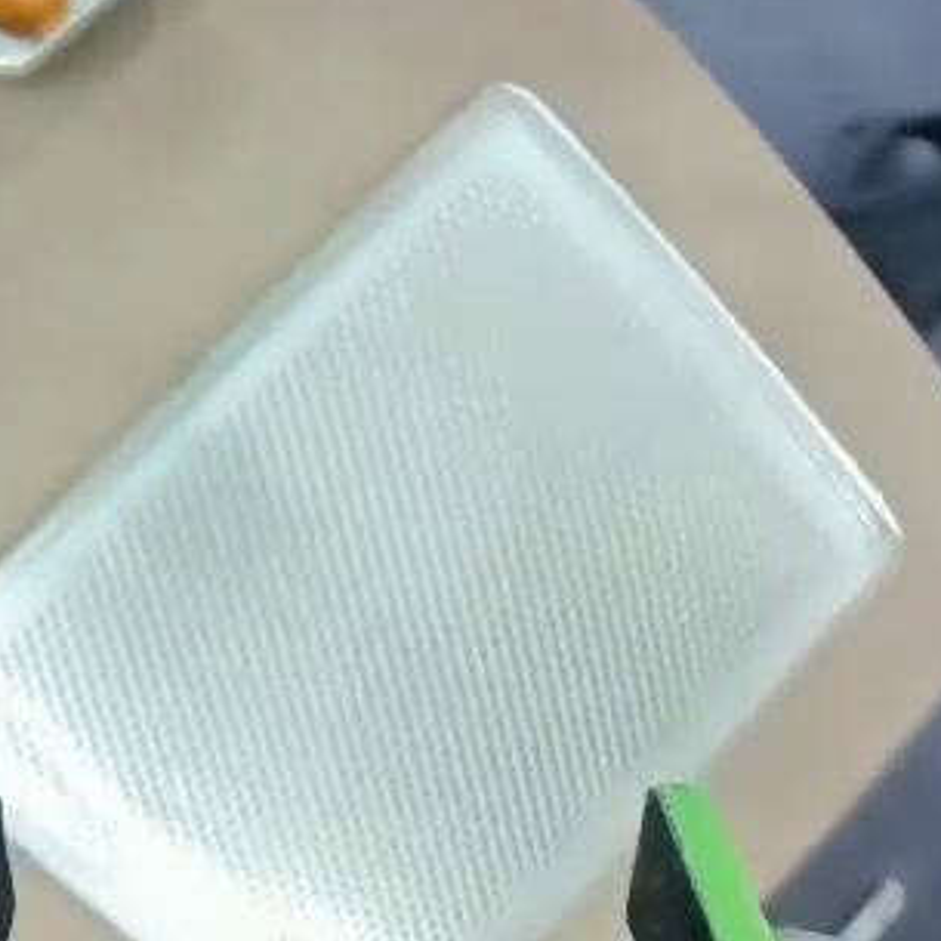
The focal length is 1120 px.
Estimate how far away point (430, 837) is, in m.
0.511
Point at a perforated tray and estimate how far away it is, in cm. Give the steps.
Location: (331, 689)
Endpoints: (107, 914), (718, 303)
Size in the image = sqrt((718 - 107)^2 + (914 - 303)^2) = 864 px
Physical size ≈ 40.7 cm
Distance = focal length * physical size / size in the image = 1120 * 40.7 / 864 = 52.8 cm
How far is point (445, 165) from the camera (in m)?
0.483
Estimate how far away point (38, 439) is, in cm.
47.6
